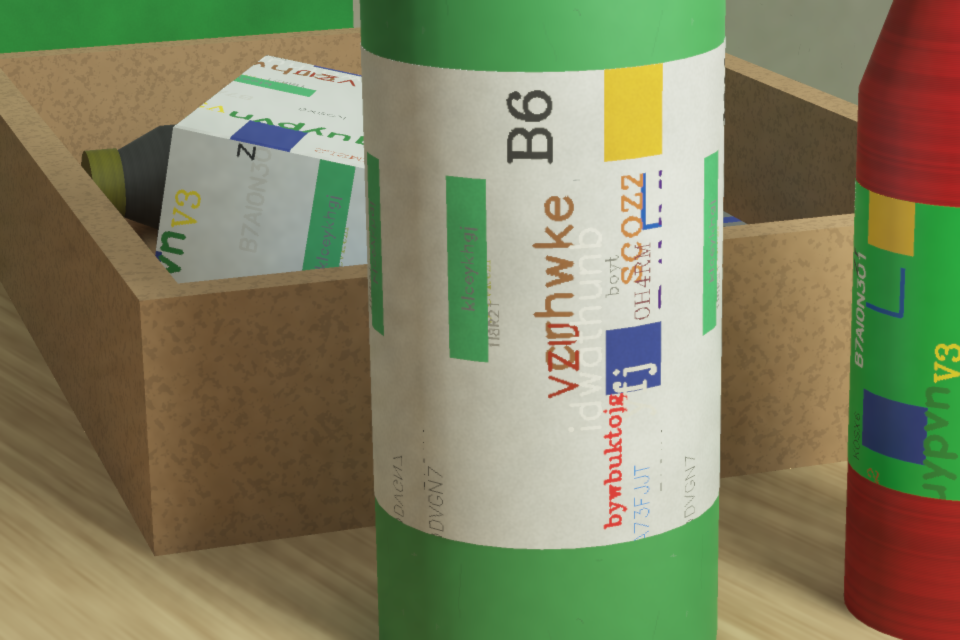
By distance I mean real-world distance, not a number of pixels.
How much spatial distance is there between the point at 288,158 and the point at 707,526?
259 millimetres

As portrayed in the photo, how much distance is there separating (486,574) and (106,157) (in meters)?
0.462

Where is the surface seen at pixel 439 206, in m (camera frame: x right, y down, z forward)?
(-0.009, -0.026, 0.560)

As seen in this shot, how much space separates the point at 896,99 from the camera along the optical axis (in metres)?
0.585

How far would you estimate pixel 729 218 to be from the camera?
862 millimetres

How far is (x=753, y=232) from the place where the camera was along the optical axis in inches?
28.35

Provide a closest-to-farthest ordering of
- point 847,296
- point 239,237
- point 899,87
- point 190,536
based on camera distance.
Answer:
point 899,87
point 190,536
point 847,296
point 239,237

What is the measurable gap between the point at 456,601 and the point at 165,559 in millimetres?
124

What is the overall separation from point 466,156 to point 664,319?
6.2cm

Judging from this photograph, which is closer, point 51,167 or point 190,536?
point 190,536

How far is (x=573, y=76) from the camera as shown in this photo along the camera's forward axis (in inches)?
21.39

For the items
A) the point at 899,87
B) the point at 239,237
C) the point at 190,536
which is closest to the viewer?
the point at 899,87

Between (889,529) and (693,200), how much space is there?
0.353 ft

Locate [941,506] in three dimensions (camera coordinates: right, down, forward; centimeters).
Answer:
(11.5, 4.7, 60.4)

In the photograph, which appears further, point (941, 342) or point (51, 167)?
point (51, 167)

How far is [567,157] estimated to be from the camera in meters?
0.549

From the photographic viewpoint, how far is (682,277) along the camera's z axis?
1.872ft

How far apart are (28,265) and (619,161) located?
378mm

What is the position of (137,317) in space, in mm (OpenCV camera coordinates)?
(-94, -1, 666)

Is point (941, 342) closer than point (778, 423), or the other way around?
point (941, 342)

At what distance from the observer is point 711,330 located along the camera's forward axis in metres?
0.587

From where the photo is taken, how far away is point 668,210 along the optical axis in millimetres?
563

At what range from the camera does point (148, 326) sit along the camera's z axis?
66.3 centimetres
